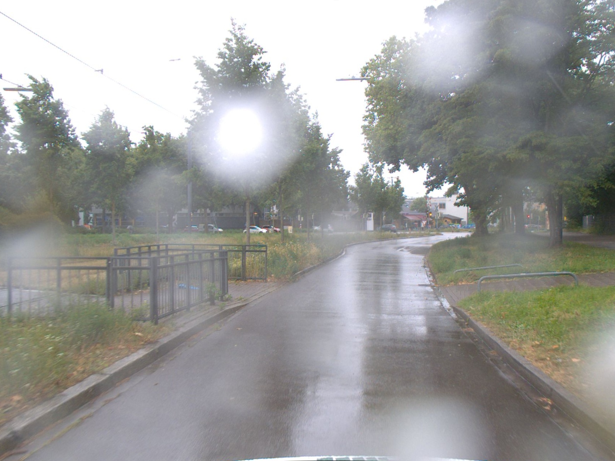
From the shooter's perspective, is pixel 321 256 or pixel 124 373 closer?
pixel 124 373

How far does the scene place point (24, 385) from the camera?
520 cm

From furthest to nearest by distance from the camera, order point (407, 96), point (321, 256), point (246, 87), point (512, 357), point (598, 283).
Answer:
point (407, 96)
point (321, 256)
point (246, 87)
point (598, 283)
point (512, 357)

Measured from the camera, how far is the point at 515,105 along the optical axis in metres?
27.5

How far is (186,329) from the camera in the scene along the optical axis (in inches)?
345

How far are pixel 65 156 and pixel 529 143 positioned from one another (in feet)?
64.4

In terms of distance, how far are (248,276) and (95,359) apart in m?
10.2

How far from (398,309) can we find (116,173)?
79.2 feet

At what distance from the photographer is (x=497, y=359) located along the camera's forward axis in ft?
23.9

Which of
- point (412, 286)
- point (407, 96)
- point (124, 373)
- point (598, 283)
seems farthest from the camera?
point (407, 96)

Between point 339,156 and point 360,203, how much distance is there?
25.7 m

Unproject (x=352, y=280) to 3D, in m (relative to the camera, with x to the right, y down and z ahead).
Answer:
(1.28, 1.35, 17.67)

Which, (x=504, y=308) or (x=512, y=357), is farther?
(x=504, y=308)

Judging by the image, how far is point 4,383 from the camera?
506 cm

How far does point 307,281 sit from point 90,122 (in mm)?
20232

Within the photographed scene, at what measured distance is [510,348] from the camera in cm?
743

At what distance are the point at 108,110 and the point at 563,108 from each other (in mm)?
22566

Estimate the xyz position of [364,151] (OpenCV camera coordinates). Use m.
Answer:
(4.17, -5.58, 45.52)

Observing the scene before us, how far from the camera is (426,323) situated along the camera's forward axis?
988 cm

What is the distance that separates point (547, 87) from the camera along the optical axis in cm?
2625

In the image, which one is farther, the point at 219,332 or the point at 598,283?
the point at 598,283

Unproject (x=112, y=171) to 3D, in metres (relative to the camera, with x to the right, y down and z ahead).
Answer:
(-9.86, -2.86, 31.94)

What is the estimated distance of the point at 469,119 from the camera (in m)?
27.6
